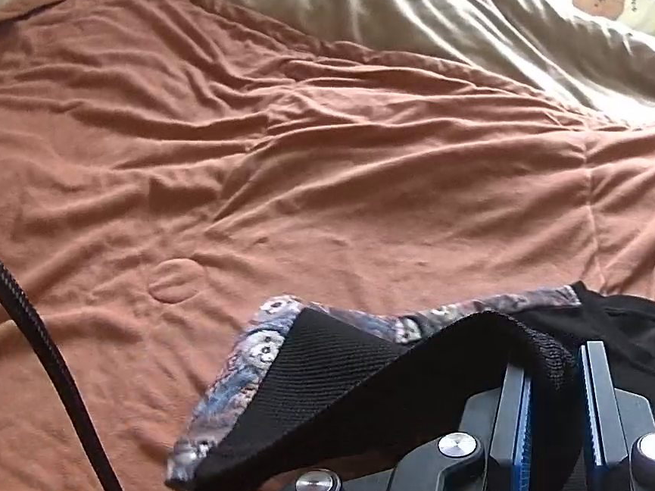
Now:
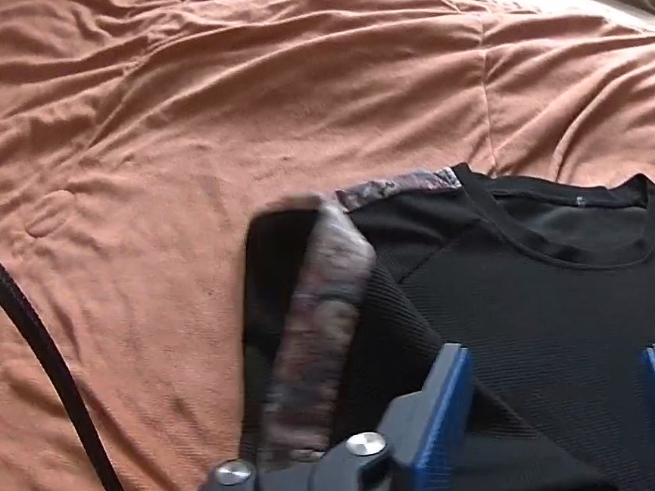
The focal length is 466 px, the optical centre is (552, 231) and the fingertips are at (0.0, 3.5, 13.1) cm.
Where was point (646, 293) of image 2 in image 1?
out of view
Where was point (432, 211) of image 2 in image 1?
[558, 326]
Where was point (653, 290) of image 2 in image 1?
out of view
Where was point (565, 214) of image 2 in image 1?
out of view
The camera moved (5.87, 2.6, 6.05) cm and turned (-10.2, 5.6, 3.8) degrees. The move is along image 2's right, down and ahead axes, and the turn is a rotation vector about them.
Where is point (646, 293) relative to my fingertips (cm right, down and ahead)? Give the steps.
In image 1: out of view, so can't triangulate
Depth by eye ≈ 36.7 cm
Right of the camera ≈ 7.6 cm
Down from the camera ≈ 5.0 cm
From the fingertips = (right, down, depth) − fingertips = (7.6, 5.0, 36.7) − (0.0, 3.5, 13.1) = (7.6, 1.5, 23.6) cm
Between the fingers? no
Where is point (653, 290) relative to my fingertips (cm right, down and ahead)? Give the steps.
In image 1: out of view, so can't triangulate
Depth by eye ≈ 37.2 cm
Right of the camera ≈ 8.2 cm
Down from the camera ≈ 4.8 cm
From the fingertips = (right, down, depth) − fingertips = (8.2, 4.8, 37.2) − (0.0, 3.5, 13.1) = (8.2, 1.3, 24.1) cm
Between the fingers? no
